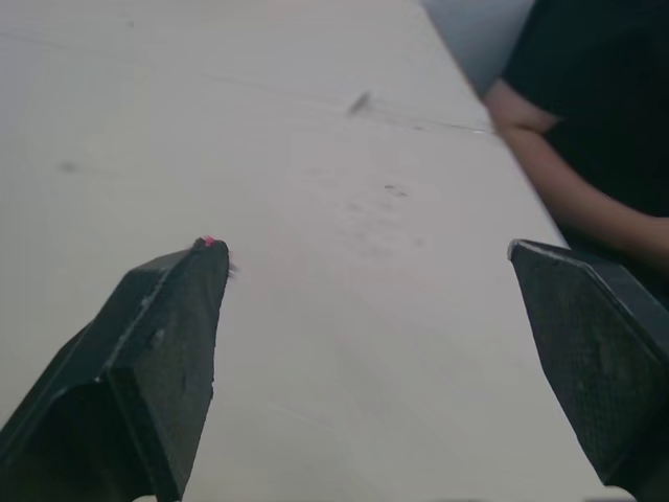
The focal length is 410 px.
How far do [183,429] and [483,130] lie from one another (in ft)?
1.492

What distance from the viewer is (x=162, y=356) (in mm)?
62

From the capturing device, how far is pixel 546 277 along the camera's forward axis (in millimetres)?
84

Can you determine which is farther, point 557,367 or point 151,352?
point 557,367

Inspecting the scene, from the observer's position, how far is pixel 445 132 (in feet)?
1.360

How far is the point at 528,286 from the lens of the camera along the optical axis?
9.3 centimetres

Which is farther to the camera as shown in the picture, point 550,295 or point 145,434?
point 550,295

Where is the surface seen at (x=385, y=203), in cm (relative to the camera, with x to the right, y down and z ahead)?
(3.4, -3.6, 30.2)

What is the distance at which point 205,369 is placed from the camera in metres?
0.083

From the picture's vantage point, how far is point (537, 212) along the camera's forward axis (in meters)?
0.332

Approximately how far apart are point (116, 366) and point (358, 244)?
0.215 meters

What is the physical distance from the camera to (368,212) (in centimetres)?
29.0

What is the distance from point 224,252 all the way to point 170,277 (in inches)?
1.27

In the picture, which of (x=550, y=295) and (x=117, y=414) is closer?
(x=117, y=414)

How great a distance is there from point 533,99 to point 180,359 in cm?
60.9

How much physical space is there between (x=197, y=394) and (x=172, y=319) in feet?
0.064

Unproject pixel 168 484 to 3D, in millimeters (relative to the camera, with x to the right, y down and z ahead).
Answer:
(-26, 36, 64)

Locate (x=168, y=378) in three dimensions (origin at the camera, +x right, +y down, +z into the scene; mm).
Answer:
(-26, 19, 64)

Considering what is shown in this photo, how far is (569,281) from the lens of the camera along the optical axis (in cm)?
7.5

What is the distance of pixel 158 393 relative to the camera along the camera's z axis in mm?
60
